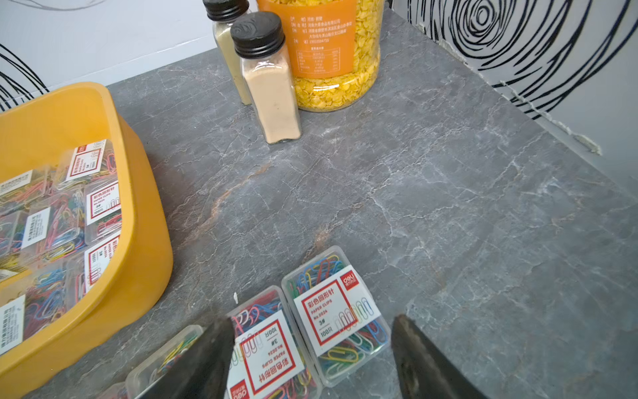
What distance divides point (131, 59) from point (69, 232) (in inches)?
12.80

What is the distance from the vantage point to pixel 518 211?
0.630 ft

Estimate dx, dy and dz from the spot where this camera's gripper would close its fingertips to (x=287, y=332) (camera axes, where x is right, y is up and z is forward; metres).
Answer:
(-0.017, -0.032, 0.052)

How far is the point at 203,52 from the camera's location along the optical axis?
1.336 feet

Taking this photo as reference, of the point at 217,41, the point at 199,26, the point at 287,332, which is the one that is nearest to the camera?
the point at 287,332

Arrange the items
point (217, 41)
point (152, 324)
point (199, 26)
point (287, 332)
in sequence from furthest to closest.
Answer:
1. point (199, 26)
2. point (217, 41)
3. point (152, 324)
4. point (287, 332)

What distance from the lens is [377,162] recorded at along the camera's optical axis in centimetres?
23.2

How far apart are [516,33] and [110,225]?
1.605 feet

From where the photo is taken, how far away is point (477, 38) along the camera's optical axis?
1.053 feet

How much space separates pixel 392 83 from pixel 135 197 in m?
0.30

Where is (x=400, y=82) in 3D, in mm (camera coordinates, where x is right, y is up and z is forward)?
(113, 139, 286)

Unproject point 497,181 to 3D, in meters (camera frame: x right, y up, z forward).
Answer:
(0.172, 0.015, 0.207)

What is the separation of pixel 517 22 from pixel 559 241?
0.26 meters

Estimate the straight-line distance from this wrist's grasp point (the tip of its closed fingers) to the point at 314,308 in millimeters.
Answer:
60

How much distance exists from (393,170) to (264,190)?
0.13 m

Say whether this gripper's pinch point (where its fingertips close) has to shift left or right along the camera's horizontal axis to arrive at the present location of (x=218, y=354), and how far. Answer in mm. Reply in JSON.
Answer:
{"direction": "left", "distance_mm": 35}

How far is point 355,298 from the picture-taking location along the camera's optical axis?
15.2 centimetres

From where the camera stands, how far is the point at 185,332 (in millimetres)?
159

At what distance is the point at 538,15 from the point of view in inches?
9.91

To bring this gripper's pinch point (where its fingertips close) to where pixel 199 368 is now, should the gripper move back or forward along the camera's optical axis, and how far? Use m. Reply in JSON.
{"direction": "back", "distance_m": 0.027}

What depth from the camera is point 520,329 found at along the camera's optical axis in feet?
0.51

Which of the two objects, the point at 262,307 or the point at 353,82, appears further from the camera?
the point at 353,82

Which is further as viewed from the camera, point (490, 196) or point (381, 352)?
point (490, 196)

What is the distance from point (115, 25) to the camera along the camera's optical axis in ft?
1.14

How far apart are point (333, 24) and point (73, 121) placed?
0.958ft

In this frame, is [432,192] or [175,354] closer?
[175,354]

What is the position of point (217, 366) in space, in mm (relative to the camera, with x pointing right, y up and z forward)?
(-34, -57, 81)
